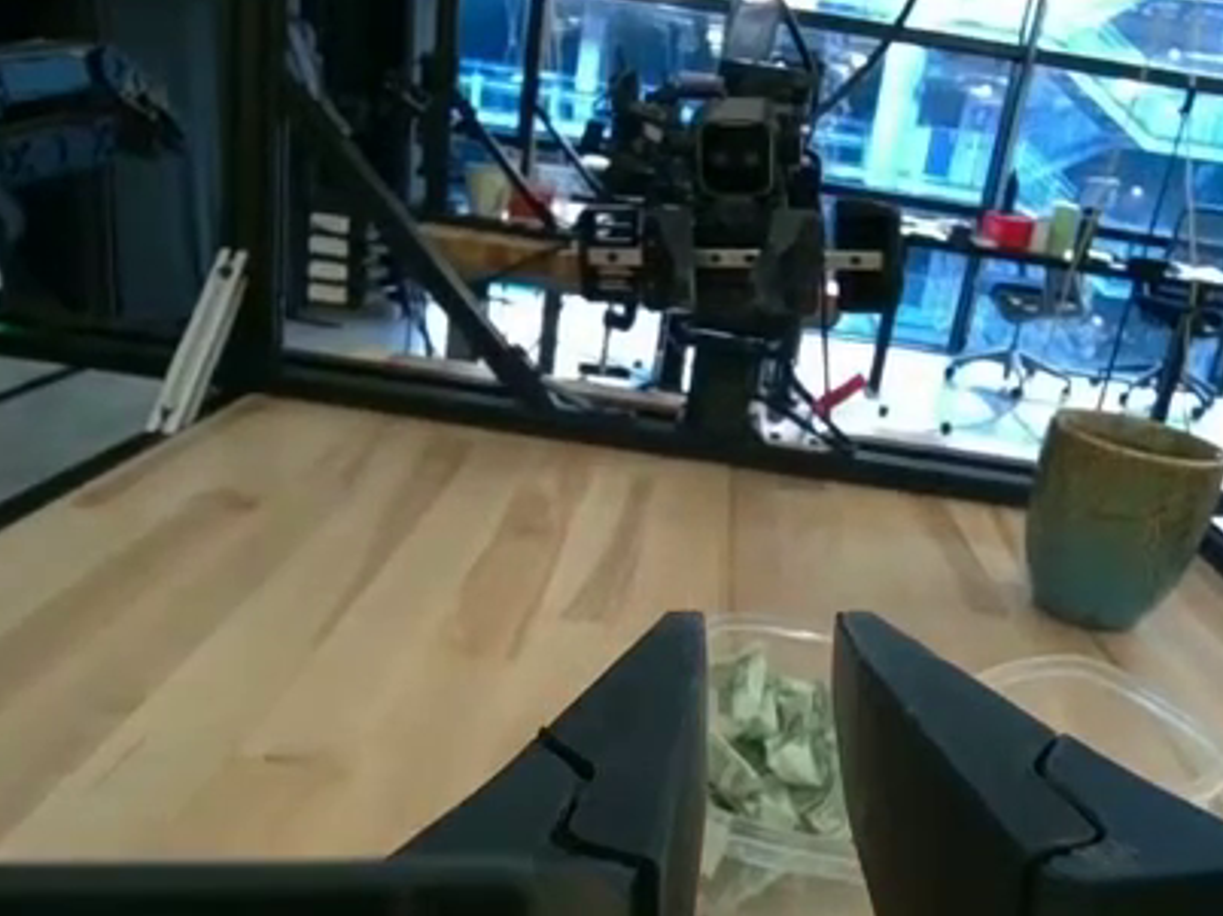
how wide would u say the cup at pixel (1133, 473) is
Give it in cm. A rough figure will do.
Approximately 9 cm
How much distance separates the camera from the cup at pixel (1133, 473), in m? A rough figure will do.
Approximately 0.55 m
